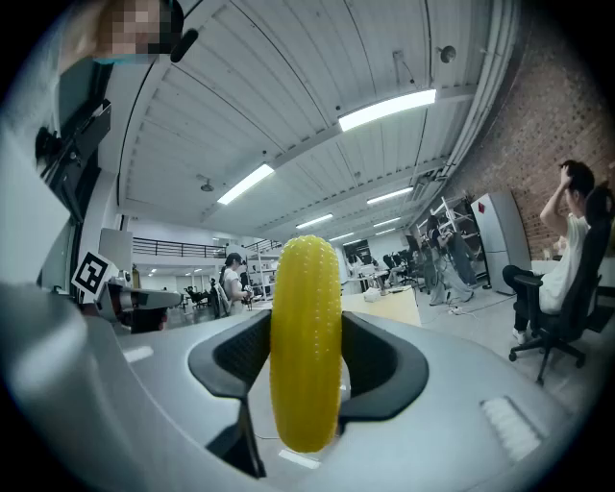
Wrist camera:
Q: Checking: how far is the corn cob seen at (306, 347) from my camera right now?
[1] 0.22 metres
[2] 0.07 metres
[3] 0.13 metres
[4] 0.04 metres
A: 2
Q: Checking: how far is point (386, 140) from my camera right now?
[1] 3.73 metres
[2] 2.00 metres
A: 2
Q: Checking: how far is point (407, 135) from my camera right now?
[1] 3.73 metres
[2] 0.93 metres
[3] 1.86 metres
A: 3
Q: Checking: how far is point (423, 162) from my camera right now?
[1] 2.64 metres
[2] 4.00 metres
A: 1
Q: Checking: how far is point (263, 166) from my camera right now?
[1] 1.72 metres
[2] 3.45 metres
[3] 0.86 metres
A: 1
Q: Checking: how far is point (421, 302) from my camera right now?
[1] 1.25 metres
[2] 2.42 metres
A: 2
